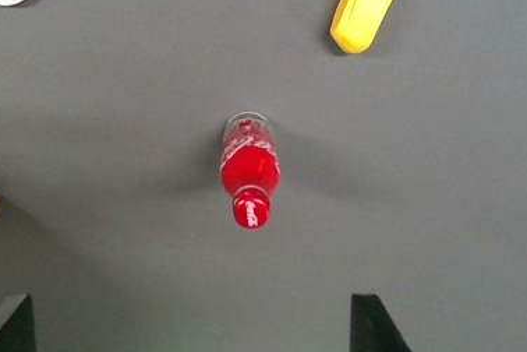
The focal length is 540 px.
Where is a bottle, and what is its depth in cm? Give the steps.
Position in the image: (248, 168)
Edges: (220, 170), (279, 170)
Apparent size = 279 - 220 = 59 px
Real size ~ 4.9 cm
Depth = focal length * real size / apparent size = 540 * 4.9 / 59 = 44.8 cm
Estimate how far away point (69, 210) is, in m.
0.604
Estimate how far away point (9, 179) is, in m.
0.595
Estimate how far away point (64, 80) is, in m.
0.562
